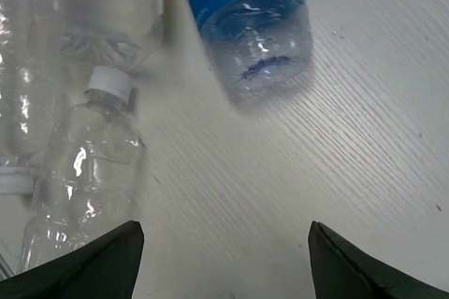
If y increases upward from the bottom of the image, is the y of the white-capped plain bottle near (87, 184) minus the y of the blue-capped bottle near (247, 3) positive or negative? Negative.
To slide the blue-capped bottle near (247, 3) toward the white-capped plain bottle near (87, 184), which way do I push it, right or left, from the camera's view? Left.
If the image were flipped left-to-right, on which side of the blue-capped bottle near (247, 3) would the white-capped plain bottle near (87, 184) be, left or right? Right.
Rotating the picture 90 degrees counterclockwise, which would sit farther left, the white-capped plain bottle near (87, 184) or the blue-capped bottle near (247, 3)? The blue-capped bottle.
